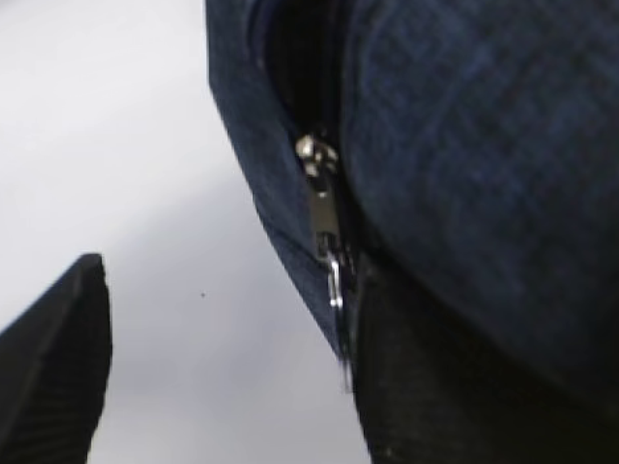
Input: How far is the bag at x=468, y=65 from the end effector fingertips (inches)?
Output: My estimate: 2.6 inches.
